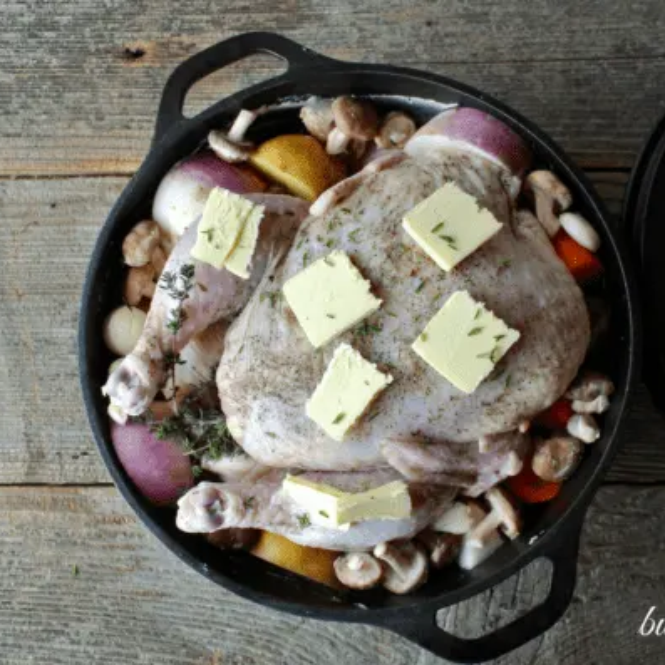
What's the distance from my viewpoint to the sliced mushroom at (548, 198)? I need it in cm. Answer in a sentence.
In camera coordinates, the sliced mushroom at (548, 198) has a depth of 66.9 centimeters.
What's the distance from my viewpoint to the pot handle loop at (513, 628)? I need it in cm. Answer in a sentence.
In camera coordinates, the pot handle loop at (513, 628) has a depth of 64.7 centimeters.
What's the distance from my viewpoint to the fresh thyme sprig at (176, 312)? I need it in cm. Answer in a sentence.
In camera coordinates, the fresh thyme sprig at (176, 312) has a depth of 64.7 centimeters.
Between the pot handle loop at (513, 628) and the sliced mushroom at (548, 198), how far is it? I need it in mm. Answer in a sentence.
Measured point to point, the sliced mushroom at (548, 198) and the pot handle loop at (513, 628) are 227 millimeters apart.
